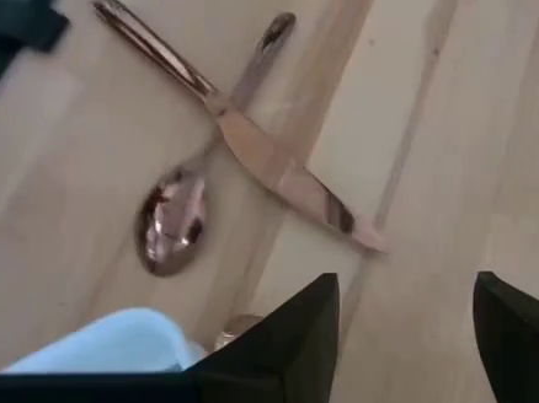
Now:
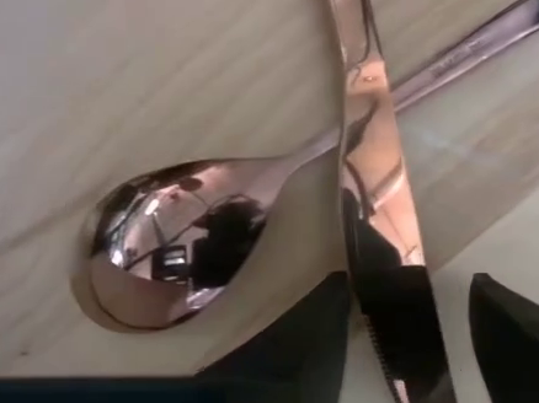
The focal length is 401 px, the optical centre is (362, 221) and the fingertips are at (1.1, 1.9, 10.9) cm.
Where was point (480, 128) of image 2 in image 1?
[289, 91]
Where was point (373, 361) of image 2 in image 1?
[301, 222]
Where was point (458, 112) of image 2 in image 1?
[275, 92]
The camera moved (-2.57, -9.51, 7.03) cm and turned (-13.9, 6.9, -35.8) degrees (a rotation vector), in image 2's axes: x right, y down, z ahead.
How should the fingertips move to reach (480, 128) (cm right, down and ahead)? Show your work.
Match in image 1: (289, 91)
Lens distortion: small
With the camera's turn undone = (289, 91) rotated by (13.9, -6.9, 35.8) degrees = (365, -63)
Disparity in y = -63 - 128 = -191 px
Pixels from centre = -63 - 221 = -284 px
Depth = (focal length * move down - pixels from centre * move ahead) / disparity = (401 * (-9.51) - (-284) * 7.03) / (-191) = (-3813.51 - (-1996.52)) / (-191) = -1816.99 / (-191) = 9.5 cm
Right of the camera = (x - centre x) * depth / focal length = (480 - 362) * 9.5 / 401 = 2.8 cm
Down from the camera = (y - centre y) * depth / focal length = (128 - 221) * 9.5 / 401 = -2.2 cm
Offset = (right, down, depth) - fingertips = (2.8, -2.2, 9.5) - (1.1, 1.9, 10.9) = (1.7, -4.1, -1.4) cm
Would the fingertips close on that exact spot? no
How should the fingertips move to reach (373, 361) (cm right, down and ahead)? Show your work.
Match in image 1: (301, 222)
Lens distortion: small
With the camera's turn undone = (301, 222) rotated by (13.9, -6.9, 35.8) degrees = (293, 74)
Disparity in y = 74 - 361 = -287 px
Pixels from centre = 74 - 221 = -147 px
Depth = (focal length * move down - pixels from centre * move ahead) / disparity = (401 * (-9.51) - (-147) * 7.03) / (-287) = (-3813.51 - (-1033.41)) / (-287) = -2780.1 / (-287) = 9.7 cm
Right of the camera = (x - centre x) * depth / focal length = (373 - 362) * 9.7 / 401 = 0.3 cm
Down from the camera = (y - centre y) * depth / focal length = (361 - 221) * 9.7 / 401 = 3.4 cm
Offset = (right, down, depth) - fingertips = (0.3, 3.4, 9.7) - (1.1, 1.9, 10.9) = (-0.8, 1.5, -1.2) cm
Would the fingertips close on that exact spot? maybe
